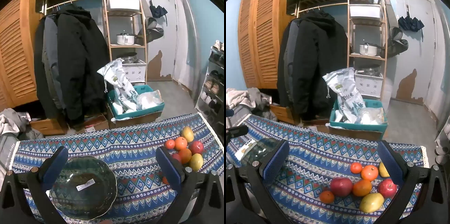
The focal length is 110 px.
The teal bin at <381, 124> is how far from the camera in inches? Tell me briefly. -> It's 23.2 inches away.
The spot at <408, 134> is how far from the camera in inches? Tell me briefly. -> It's 37.7 inches away.
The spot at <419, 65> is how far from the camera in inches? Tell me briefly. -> It's 44.6 inches away.
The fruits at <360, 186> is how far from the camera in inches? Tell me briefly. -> It's 10.5 inches away.
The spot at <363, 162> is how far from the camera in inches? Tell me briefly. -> It's 15.4 inches away.
